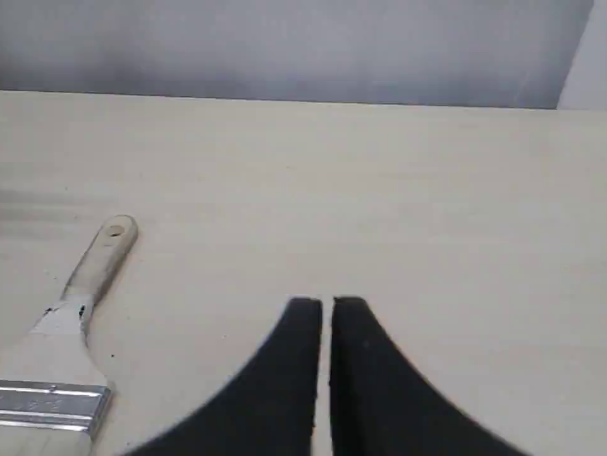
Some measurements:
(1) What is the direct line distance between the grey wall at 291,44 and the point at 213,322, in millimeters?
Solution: 418 mm
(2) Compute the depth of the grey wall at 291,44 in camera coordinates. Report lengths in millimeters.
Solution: 675 mm
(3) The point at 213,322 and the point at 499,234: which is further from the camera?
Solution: The point at 499,234
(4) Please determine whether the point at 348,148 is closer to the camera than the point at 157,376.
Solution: No
